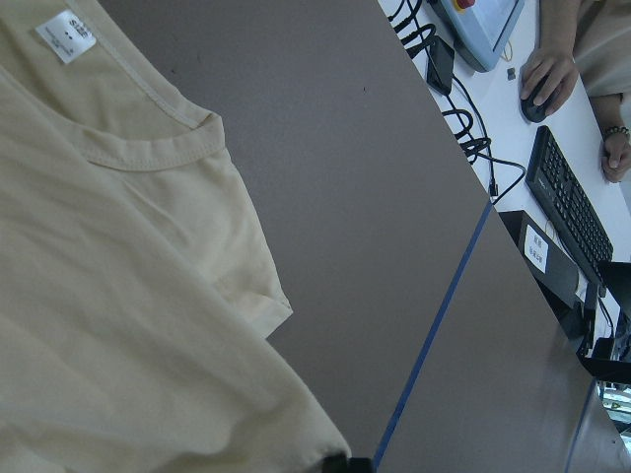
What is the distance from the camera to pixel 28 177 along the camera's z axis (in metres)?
0.201

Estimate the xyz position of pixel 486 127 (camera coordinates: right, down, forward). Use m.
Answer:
(0.277, -0.181, 0.745)

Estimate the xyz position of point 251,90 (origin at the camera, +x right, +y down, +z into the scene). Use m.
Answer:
(-0.044, -0.103, 0.316)

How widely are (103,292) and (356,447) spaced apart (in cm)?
25.2

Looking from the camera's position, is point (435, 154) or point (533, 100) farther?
point (533, 100)

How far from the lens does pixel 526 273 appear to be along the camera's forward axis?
59.3 cm

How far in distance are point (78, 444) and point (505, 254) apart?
1.616ft

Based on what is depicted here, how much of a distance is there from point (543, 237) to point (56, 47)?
2.296 feet

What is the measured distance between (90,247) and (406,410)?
31.6 centimetres

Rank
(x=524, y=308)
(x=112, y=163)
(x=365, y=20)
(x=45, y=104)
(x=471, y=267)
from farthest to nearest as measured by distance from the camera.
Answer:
(x=524, y=308) > (x=471, y=267) > (x=365, y=20) > (x=112, y=163) > (x=45, y=104)

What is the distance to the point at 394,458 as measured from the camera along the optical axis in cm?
39.9

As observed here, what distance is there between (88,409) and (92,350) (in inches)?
0.99

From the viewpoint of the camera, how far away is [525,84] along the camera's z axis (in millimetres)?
823

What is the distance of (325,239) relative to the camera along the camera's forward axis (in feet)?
1.170

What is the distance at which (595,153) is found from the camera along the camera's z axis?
3.639ft

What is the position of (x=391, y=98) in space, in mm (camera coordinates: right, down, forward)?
(70, -130, 420)

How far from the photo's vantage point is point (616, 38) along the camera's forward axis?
1.094 meters

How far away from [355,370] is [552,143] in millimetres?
733

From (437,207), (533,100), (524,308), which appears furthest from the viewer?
(533,100)

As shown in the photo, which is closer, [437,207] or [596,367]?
[437,207]

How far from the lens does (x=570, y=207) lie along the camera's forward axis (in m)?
0.934

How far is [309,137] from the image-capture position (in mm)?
349
